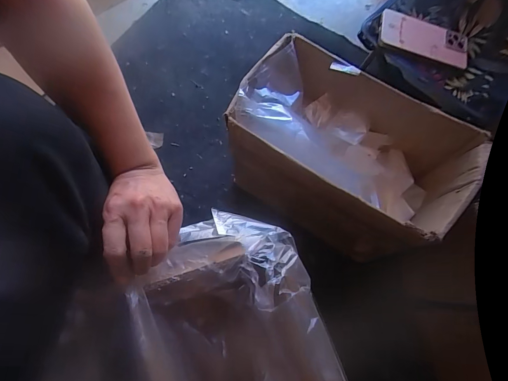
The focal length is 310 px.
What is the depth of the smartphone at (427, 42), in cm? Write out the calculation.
Edges: (379, 26), (467, 51)
Actual span across the view ~ 15.6 cm
Span in pixels = sqrt((467 - 379)**2 + (51 - 26)**2) = 91 px
Distance = focal length * actual span / span in pixels = 310 * 15.6 / 91 = 53.1 cm
